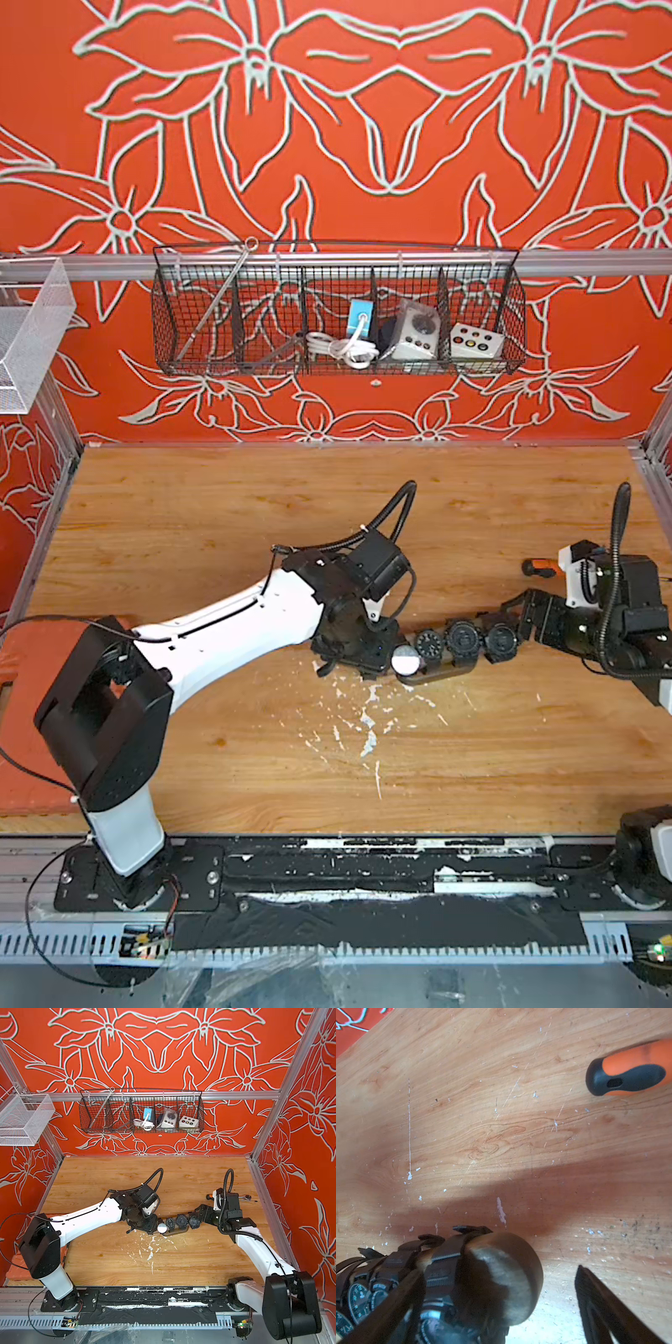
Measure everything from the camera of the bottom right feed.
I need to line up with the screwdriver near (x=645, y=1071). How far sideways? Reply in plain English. Roughly 0.106 m right for the screwdriver near (x=645, y=1071).
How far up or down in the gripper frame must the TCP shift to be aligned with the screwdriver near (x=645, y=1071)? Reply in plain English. The screwdriver near (x=645, y=1071) is 0.088 m up.
